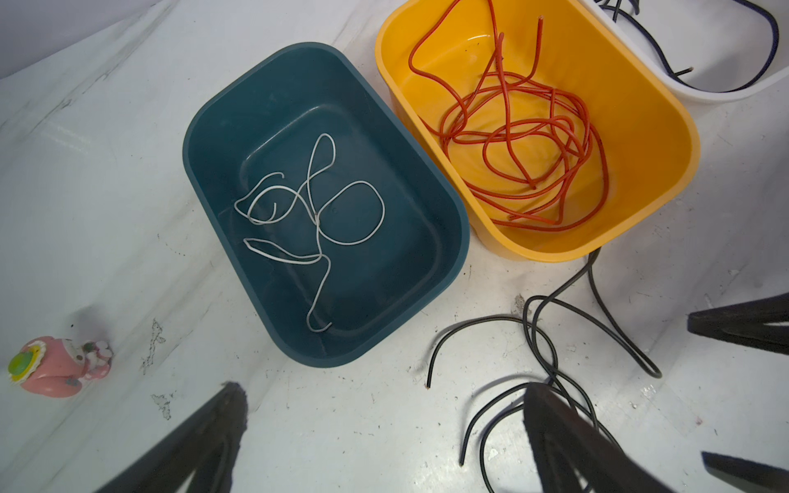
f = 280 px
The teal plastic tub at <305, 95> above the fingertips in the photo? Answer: Yes.
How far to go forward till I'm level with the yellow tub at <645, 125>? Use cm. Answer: 16.9 centimetres.
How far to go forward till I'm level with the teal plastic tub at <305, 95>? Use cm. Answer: 26.0 centimetres.
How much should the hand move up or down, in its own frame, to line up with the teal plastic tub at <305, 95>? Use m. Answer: 0.087 metres up.
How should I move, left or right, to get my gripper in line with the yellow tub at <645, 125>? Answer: Right.
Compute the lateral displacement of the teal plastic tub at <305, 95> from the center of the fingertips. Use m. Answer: 0.080 metres to the left.
